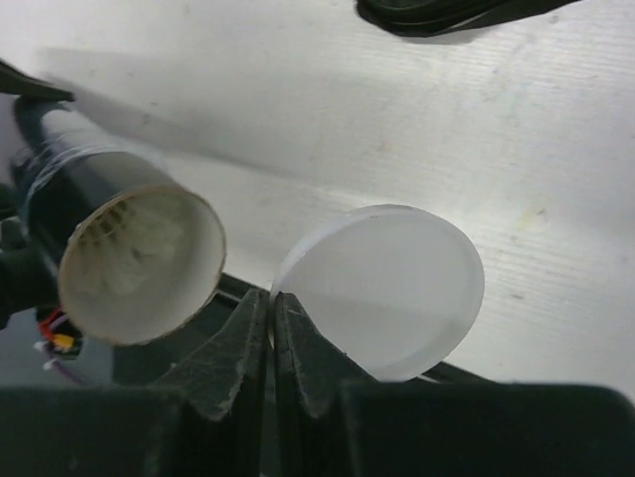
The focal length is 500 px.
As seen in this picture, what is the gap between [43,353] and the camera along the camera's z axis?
55.2 cm

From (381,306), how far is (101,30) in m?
0.406

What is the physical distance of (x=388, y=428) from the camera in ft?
0.106

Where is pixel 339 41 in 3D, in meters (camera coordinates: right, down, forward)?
(0.014, -0.127, 0.324)

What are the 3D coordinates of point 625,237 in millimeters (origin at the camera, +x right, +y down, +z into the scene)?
(155, 0, 264)

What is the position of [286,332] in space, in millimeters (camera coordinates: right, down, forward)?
(-7, 20, 105)

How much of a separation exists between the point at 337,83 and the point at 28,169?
19.5 centimetres

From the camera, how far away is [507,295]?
11.69 inches

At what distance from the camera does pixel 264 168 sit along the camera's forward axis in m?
0.368

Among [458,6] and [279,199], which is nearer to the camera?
[458,6]

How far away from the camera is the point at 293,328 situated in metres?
0.107

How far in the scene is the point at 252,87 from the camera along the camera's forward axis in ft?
1.189

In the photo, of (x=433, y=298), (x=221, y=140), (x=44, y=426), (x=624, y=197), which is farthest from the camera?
(x=221, y=140)

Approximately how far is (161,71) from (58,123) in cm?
17.1

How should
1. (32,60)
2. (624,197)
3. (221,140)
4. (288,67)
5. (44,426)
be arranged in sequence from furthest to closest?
(32,60), (221,140), (288,67), (624,197), (44,426)

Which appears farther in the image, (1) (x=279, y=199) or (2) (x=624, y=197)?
(1) (x=279, y=199)

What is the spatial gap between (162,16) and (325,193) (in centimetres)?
20.3

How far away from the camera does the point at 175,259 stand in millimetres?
198

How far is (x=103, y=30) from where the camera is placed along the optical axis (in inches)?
16.99

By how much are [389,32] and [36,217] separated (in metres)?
0.226

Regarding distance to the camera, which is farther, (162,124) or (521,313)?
(162,124)

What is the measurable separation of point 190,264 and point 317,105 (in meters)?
0.180

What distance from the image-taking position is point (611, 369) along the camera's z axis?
277mm
